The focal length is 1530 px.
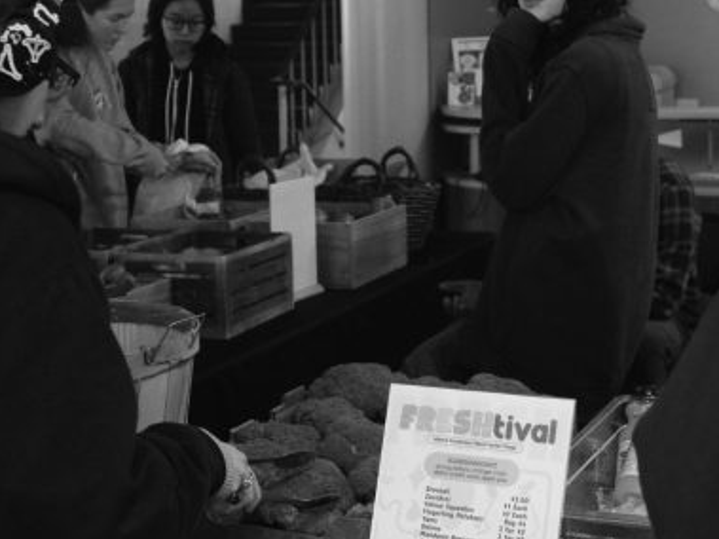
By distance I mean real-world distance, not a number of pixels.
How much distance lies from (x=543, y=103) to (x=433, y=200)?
1588 millimetres

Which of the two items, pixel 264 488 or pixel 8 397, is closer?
pixel 8 397

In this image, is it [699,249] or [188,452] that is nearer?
[188,452]

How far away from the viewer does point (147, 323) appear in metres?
2.32

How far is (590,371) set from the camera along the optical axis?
317cm

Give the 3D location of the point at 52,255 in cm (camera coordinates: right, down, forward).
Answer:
(-27, -1, 136)

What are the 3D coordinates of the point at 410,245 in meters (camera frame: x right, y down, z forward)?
(0.15, -0.07, 4.51)

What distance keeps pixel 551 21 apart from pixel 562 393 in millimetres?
771

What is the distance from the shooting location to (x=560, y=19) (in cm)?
314

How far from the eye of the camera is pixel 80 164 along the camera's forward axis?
4.21 meters

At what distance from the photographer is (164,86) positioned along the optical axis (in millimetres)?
5476

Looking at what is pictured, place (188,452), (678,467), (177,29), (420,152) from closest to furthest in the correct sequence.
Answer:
1. (678,467)
2. (188,452)
3. (177,29)
4. (420,152)

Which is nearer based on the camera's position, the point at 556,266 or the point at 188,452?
the point at 188,452

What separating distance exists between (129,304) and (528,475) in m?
0.93

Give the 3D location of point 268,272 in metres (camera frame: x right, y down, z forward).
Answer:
(-0.20, 0.01, 3.43)

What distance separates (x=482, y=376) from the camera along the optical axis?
2564 millimetres

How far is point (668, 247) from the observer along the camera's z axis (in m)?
3.77

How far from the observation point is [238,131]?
5.53 meters

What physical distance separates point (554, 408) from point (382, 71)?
16.5 feet

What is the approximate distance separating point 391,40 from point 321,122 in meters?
5.71

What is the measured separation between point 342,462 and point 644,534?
24.7 inches

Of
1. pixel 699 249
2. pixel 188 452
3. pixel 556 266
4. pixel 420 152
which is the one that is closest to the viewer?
pixel 188 452

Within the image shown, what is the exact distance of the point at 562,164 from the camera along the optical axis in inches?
118
